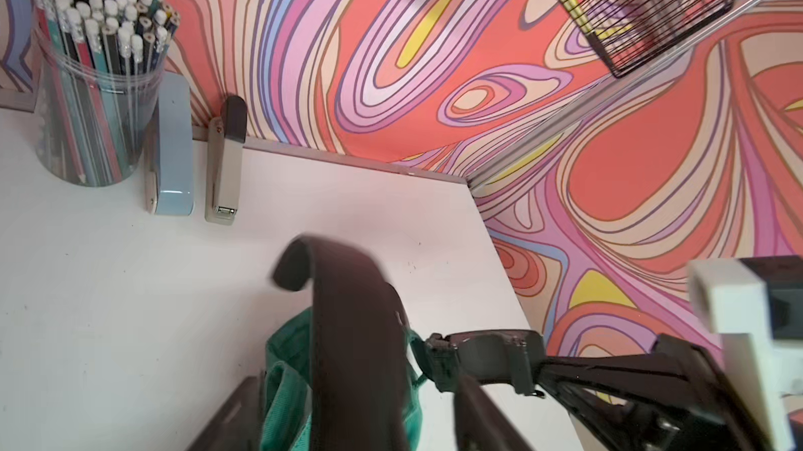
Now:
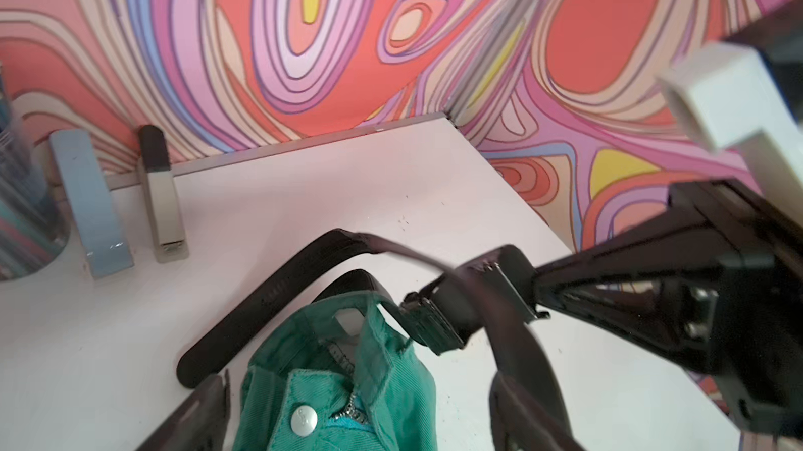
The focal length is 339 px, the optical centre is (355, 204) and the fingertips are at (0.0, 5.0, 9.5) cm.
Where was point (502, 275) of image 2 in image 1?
[524, 353]
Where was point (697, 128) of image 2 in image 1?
[706, 313]
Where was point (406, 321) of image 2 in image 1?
[427, 357]
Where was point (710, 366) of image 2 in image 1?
out of view
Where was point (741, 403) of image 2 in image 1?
out of view
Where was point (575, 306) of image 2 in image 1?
[566, 397]
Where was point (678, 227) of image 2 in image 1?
[662, 370]
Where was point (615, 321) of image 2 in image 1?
[593, 420]
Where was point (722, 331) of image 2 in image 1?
out of view
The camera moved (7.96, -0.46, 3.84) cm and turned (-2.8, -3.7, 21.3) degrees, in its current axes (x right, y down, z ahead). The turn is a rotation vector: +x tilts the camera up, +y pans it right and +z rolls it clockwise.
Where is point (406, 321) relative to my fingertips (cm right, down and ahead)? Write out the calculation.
In image 1: (427, 357)
Lens distortion: small
Without the rotation = (427, 357) rotated by (2.8, 3.7, -21.3) degrees = (496, 300)
Disparity in x = 496 - 406 = 90 px
Pixels from centre = 496 - 355 = 141 px
Depth = (focal length * move right - pixels from centre * move ahead) / disparity = (339 * 7.96 - 141 * 3.84) / 90 = (2698.44 - 541.44) / 90 = 2157 / 90 = 24.0 cm
Right of the camera: about 3.6 cm
Down from the camera: about 7.7 cm
From the fingertips = (right, down, depth) - fingertips = (3.6, 7.7, 24.0) - (0.0, 5.0, 9.5) = (3.6, 2.7, 14.5) cm
Between the fingers? no
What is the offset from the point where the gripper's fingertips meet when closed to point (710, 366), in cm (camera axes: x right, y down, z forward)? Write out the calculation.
In image 1: out of view, so can't triangulate
Depth: about 15.6 cm
Right of the camera: about 16.4 cm
Down from the camera: about 7.0 cm
From the fingertips = (right, down, depth) - fingertips = (16.4, 7.0, 15.6) - (0.0, 5.0, 9.5) = (16.4, 2.0, 6.1) cm
Between the fingers? no
